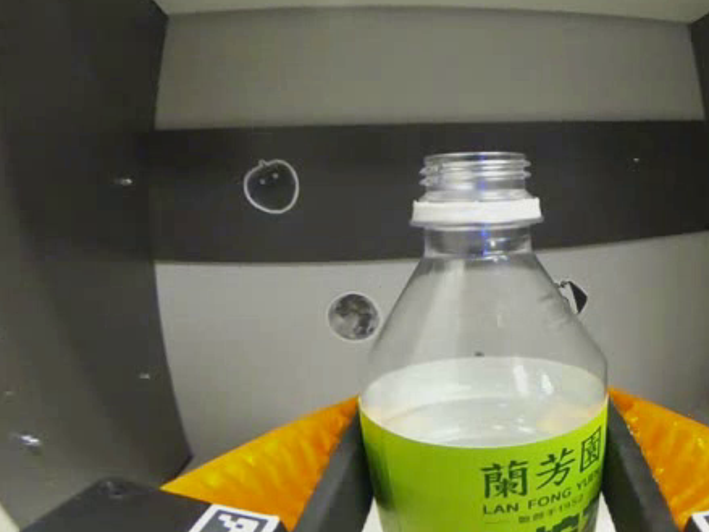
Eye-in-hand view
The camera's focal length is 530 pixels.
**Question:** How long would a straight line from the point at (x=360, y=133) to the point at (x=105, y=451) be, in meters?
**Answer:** Roughly 0.327 m.

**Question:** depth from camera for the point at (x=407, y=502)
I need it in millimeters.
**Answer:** About 117 mm.

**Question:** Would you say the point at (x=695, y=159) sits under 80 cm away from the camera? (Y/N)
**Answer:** Y

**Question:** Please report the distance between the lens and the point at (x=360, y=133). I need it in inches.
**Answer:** 15.5 in, roughly.

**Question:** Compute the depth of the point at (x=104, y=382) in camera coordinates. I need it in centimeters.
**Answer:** The depth is 31.0 cm.

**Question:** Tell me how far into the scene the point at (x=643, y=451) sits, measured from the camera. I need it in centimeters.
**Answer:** It's 10.5 cm away.

